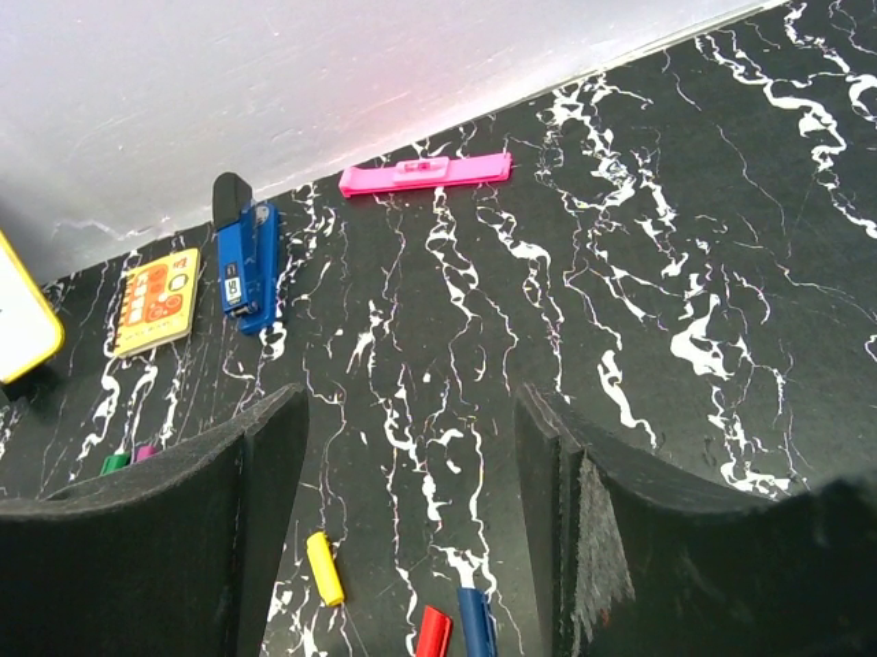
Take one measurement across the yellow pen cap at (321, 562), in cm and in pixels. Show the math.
True size ~ 4.3 cm
Endpoints: (313, 534), (335, 605)
Size in pixels = sqrt((335 - 313)**2 + (605 - 534)**2) = 74 px
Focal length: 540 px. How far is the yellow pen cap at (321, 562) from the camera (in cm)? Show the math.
Distance from the camera = focal length * true size / size in pixels = 540 * 4.3 / 74 = 31.4 cm
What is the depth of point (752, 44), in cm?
43.5
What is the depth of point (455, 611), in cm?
29.3
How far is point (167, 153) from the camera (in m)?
0.527
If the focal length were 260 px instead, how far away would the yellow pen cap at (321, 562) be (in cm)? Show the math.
Distance from the camera = focal length * true size / size in pixels = 260 * 4.3 / 74 = 15.1 cm
